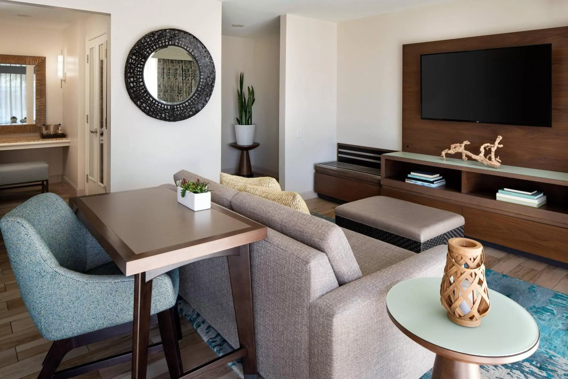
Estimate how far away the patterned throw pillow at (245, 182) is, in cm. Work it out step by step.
Opposite edges: (219, 181), (280, 186)
Real size ≈ 37.1 cm
Size in pixels = sqrt((280 - 219)^2 + (186 - 181)^2) = 61 px
Focal length ≈ 410 px
Depth = focal length * real size / size in pixels = 410 * 37.1 / 61 = 249.4 cm
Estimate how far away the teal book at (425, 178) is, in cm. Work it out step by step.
Opposite edges: (407, 176), (444, 179)
Real size ≈ 38.3 cm
Size in pixels = sqrt((444 - 407)^2 + (179 - 176)^2) = 37 px
Depth = focal length * real size / size in pixels = 410 * 38.3 / 37 = 424.4 cm
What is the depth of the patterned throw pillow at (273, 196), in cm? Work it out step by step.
Opposite edges: (241, 190), (309, 214)
Real size ≈ 37.3 cm
Size in pixels = sqrt((309 - 241)^2 + (214 - 190)^2) = 72 px
Depth = focal length * real size / size in pixels = 410 * 37.3 / 72 = 212.4 cm
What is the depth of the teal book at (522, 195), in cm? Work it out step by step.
Opposite edges: (497, 193), (543, 195)
Real size ≈ 38.5 cm
Size in pixels = sqrt((543 - 497)^2 + (195 - 193)^2) = 46 px
Depth = focal length * real size / size in pixels = 410 * 38.5 / 46 = 343.2 cm
